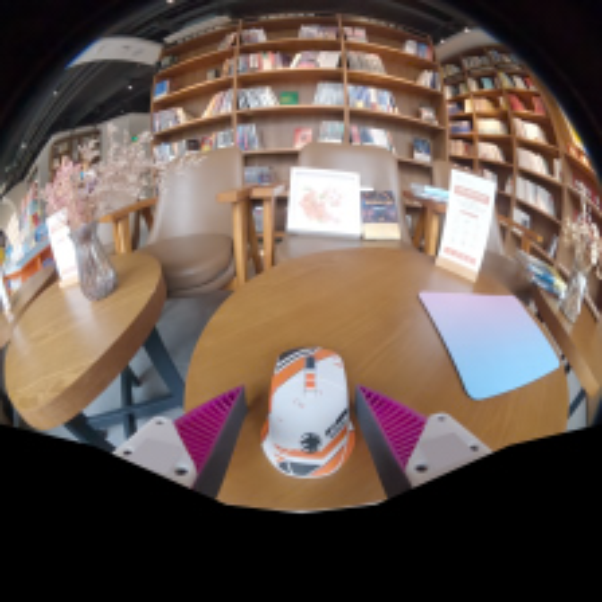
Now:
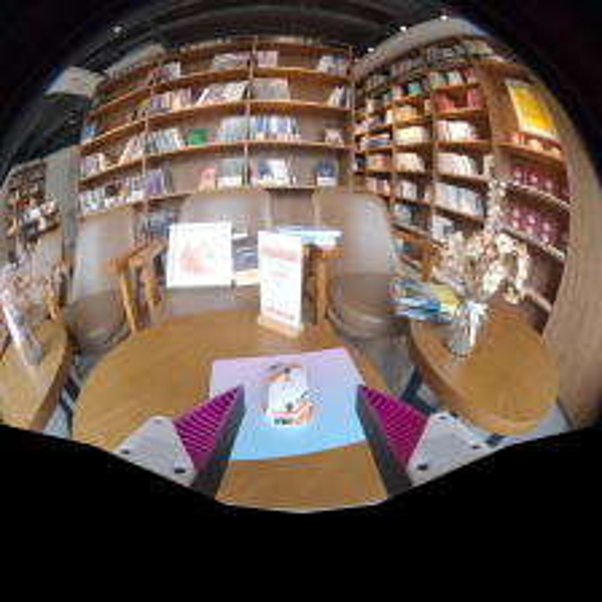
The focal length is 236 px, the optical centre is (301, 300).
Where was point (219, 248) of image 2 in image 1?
[345, 198]
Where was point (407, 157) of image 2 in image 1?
[488, 147]
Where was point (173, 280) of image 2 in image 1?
[294, 224]
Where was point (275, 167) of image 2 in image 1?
[375, 136]
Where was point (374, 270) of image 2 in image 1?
hidden
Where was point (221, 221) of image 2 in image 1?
[348, 171]
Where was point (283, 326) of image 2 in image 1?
[463, 269]
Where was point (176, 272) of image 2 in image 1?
[297, 216]
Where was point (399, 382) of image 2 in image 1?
hidden
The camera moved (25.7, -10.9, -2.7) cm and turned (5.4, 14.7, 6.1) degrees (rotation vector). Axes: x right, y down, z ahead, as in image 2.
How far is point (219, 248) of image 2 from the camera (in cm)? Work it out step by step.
Same point in image 1: (345, 198)
Lens distortion: too large to triangulate
Depth by eye ≈ 93.4 cm
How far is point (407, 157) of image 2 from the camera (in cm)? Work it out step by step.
Same point in image 1: (488, 147)
Lens distortion: too large to triangulate
Depth by eye ≈ 223.9 cm
